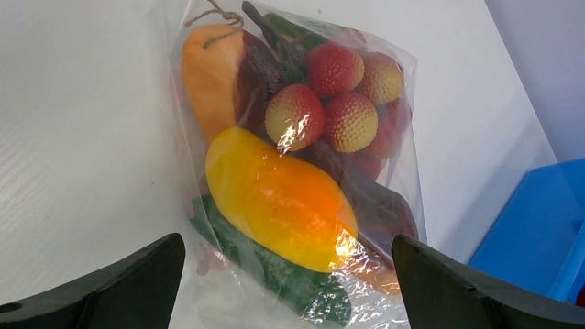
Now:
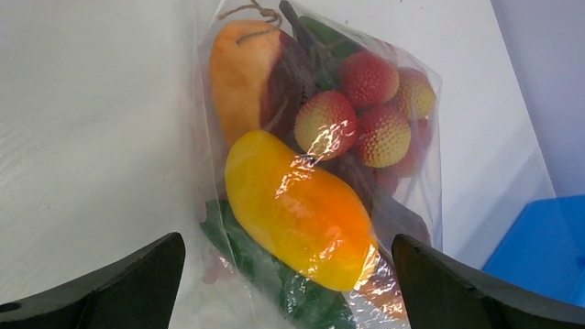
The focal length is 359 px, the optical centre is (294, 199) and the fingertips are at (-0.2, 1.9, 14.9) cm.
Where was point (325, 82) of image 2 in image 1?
[292, 76]
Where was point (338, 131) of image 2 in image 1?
[304, 122]
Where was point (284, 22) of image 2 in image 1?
[247, 22]
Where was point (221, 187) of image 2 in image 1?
[203, 184]
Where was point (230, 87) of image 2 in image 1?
[203, 89]
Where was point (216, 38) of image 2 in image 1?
[185, 44]
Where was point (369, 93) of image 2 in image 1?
[334, 82]
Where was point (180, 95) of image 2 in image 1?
[159, 101]
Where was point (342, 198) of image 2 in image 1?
[316, 184]
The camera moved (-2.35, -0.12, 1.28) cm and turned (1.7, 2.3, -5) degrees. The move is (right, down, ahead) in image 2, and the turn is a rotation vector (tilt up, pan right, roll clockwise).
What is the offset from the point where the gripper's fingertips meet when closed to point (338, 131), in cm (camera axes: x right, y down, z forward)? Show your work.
Same point in image 1: (304, 122)
Lens distortion: small
With the camera's turn undone = (304, 122) rotated by (-1.7, -2.3, 5) degrees = (296, 134)
Shift in x = 296 - 338 = -42 px
Pixels from centre = 296 - 294 = 2 px
Depth = (focal length * move right - pixels from centre * move ahead) / shift = (359 * (-2.35) - 2 * 1.28) / (-42) = (-843.65 - 2.56) / (-42) = -846.21 / (-42) = 20.1 cm
Right of the camera = (x - centre x) * depth / focal length = (338 - 294) * 20.1 / 359 = 2.5 cm
Down from the camera = (y - centre y) * depth / focal length = (131 - 199) * 20.1 / 359 = -3.8 cm
From the fingertips = (right, down, depth) - fingertips = (2.5, -3.8, 20.1) - (-0.2, 1.9, 14.9) = (2.7, -5.7, 5.2) cm
Between the fingers? no
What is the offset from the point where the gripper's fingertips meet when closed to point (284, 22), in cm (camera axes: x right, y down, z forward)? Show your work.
Same point in image 1: (247, 22)
Lens distortion: small
With the camera's turn undone = (247, 22) rotated by (-1.7, -2.3, 5) degrees = (248, 30)
Shift in x = 248 - 284 = -36 px
Pixels from centre = 248 - 294 = -46 px
Depth = (focal length * move right - pixels from centre * move ahead) / shift = (359 * (-2.35) - (-46) * 1.28) / (-36) = (-843.65 - (-58.88)) / (-36) = -784.77 / (-36) = 21.8 cm
Right of the camera ~ -0.6 cm
Down from the camera ~ -10.9 cm
From the fingertips = (right, down, depth) - fingertips = (-0.6, -10.9, 21.8) - (-0.2, 1.9, 14.9) = (-0.4, -12.8, 6.9) cm
Between the fingers? no
